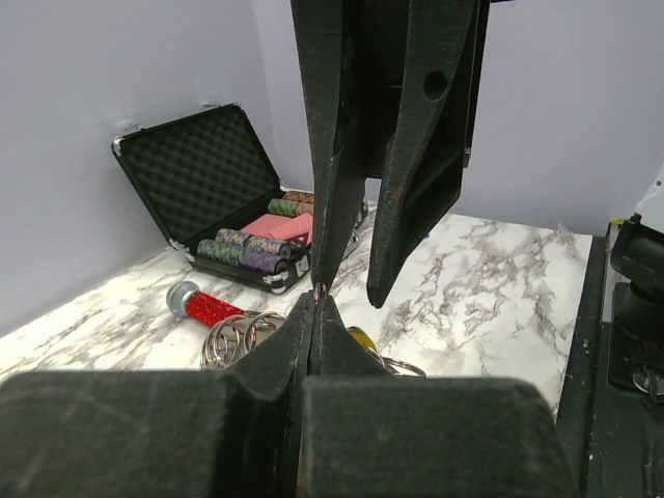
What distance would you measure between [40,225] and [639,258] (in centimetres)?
79.7

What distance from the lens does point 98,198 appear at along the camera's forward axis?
27.04 inches

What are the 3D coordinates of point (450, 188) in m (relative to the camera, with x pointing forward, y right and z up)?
(0.188, 0.054, 0.030)

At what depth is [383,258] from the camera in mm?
147

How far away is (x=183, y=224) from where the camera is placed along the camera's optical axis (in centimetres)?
72.4

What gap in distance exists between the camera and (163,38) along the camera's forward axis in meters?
0.720

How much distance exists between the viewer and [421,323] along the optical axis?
0.539m

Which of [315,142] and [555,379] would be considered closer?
[315,142]

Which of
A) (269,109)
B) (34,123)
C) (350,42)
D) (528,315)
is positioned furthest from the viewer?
(269,109)

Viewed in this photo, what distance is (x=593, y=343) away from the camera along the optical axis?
479 millimetres

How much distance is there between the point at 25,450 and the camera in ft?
0.099

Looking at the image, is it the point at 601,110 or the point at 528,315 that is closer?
the point at 528,315

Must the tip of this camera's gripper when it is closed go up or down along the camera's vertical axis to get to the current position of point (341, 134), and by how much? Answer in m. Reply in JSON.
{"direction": "up", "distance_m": 0.065}

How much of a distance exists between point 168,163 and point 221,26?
1.062ft

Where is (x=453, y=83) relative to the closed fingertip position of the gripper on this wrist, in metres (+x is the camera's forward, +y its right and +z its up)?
(0.001, 0.051, 0.082)

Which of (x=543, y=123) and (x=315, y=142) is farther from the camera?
(x=543, y=123)

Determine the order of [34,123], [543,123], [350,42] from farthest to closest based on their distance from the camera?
[543,123], [34,123], [350,42]

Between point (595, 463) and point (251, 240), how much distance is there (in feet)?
1.789

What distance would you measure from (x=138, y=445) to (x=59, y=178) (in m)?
0.741

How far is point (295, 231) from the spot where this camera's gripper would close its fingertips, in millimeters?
603

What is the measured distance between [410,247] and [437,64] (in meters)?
0.070

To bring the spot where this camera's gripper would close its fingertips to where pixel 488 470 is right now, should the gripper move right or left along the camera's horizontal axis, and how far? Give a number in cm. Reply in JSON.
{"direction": "right", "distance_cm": 1.7}

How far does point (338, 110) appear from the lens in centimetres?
15.2

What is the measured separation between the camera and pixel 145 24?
687 mm

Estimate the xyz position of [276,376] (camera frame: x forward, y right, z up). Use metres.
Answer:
(0.077, -0.011, -0.023)

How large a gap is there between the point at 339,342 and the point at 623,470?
1.290ft

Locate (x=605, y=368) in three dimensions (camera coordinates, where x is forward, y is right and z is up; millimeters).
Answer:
(445, 300, -127)
